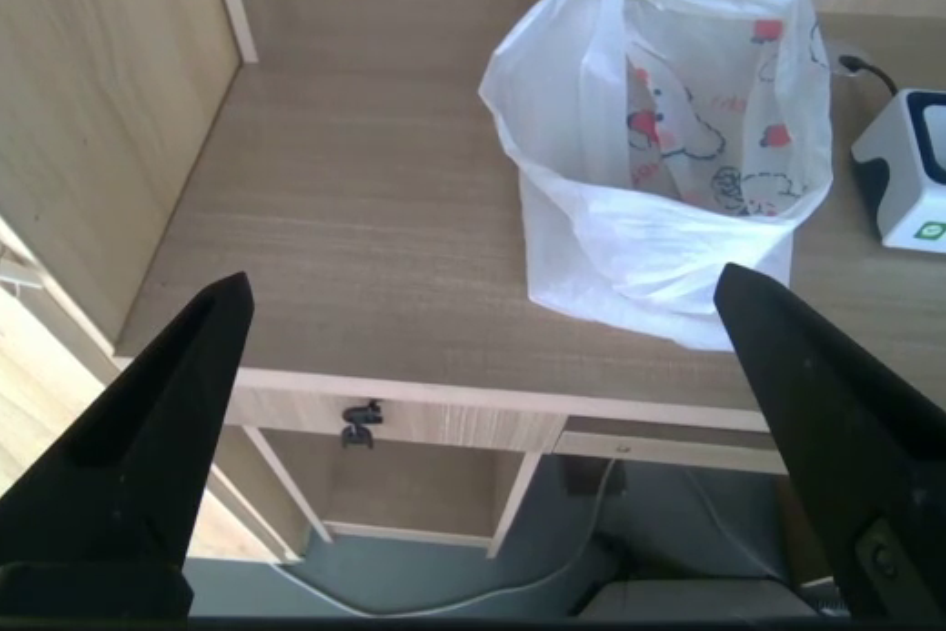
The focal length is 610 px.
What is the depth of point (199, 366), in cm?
10.2
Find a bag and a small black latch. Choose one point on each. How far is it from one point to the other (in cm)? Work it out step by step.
Bag: at (654, 91), depth ≈ 50.4 cm
Small black latch: at (359, 415), depth ≈ 42.0 cm
Difference in the image plane ≈ 34.9 cm
Depth difference = 50.4 − 42.0 = 8.4 cm
Total distance = √(difference in the image plane² + depth difference²) = √(34.9² + 8.4²) = 35.9 cm
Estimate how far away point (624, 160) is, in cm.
47.3
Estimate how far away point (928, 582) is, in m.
0.073
